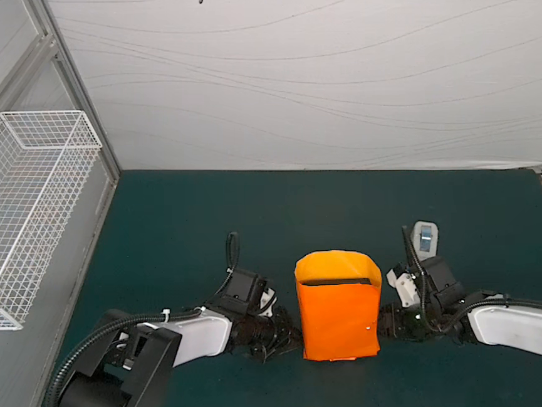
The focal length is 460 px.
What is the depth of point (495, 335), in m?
0.64
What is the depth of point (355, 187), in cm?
121.7
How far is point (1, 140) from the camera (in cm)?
77.7
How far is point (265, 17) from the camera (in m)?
0.95
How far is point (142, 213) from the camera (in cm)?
117.3
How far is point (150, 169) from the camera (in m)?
1.32
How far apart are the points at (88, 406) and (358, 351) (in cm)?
53.2
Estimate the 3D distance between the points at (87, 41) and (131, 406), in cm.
82.8
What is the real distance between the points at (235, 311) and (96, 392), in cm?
31.0
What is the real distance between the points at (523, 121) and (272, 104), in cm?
64.0
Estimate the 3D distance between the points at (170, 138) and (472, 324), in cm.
87.8
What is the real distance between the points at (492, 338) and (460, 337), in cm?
6.6
